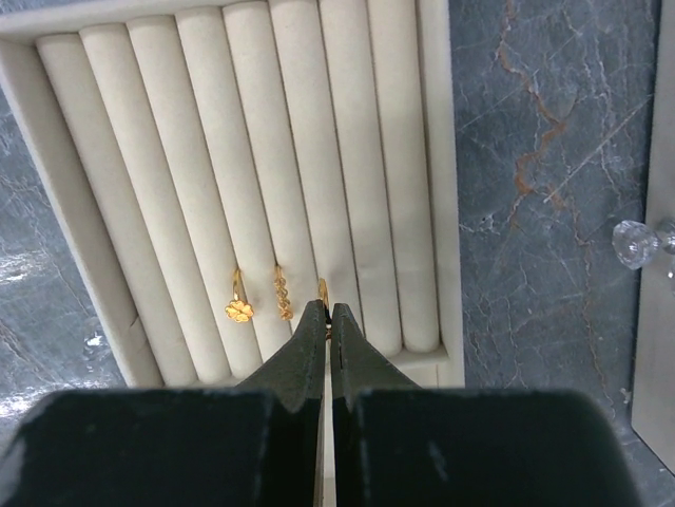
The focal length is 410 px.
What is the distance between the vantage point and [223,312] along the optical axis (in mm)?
167

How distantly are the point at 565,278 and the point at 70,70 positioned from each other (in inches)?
8.21

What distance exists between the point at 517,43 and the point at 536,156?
4.3 cm

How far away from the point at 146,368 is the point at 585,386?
0.21 meters

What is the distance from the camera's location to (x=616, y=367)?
0.20 meters

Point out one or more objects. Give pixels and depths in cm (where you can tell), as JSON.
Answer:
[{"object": "small plain gold ring", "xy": [322, 286]}, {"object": "gold beaded ring", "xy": [283, 299]}, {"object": "gold flower-topped ring", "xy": [240, 308]}, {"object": "cream padded roll tray", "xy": [138, 158], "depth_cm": 14.4}]

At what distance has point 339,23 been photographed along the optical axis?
0.13 metres

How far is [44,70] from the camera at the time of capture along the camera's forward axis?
13.3cm

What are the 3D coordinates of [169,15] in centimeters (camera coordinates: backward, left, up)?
(-12.8, 5.2, 7.5)

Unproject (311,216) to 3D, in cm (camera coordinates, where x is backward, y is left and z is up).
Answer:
(-15.4, 0.9, 1.4)

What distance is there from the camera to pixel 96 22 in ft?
0.41

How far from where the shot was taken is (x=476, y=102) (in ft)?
0.51

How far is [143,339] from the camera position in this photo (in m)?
0.17

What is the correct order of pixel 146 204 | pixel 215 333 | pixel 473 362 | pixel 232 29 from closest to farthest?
1. pixel 232 29
2. pixel 146 204
3. pixel 215 333
4. pixel 473 362

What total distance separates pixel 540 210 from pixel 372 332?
0.09m

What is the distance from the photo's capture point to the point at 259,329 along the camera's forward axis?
0.557 feet

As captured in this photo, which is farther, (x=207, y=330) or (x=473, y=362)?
(x=473, y=362)

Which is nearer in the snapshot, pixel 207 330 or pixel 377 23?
pixel 377 23
